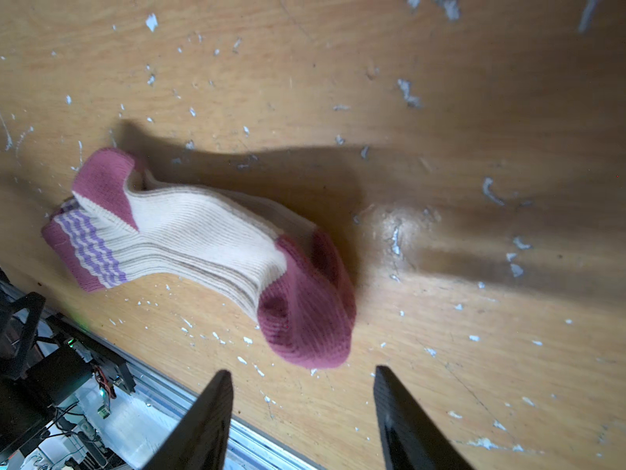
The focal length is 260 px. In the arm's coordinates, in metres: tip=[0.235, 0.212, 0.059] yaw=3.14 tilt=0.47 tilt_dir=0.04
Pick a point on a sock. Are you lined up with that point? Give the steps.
Sock: pixel (227, 239)
Where the gripper would land: (343, 291)
Offset right in the image ≈ -0.059 m
Offset up in the image ≈ 0.022 m
Image right, in the arm's axes = (cos(yaw), sin(yaw)) = (cos(3.14), sin(3.14)) = (-1.000, 0.002)
Image up, in the arm's axes = (-sin(yaw), cos(yaw)) = (-0.002, -1.000)
Move = offset right * image right + offset up * image up = -0.059 * (-1.000, 0.002) + 0.022 * (-0.002, -1.000) = (0.059, -0.022) m
Goal = tip + move = (0.235, 0.212) + (0.059, -0.022) = (0.294, 0.190) m
Distance to move = sqrt(0.059^2 + (-0.022)^2) = 0.063 m
Lined up (within 0.02 m)? 0.063 >= 0.02, so no
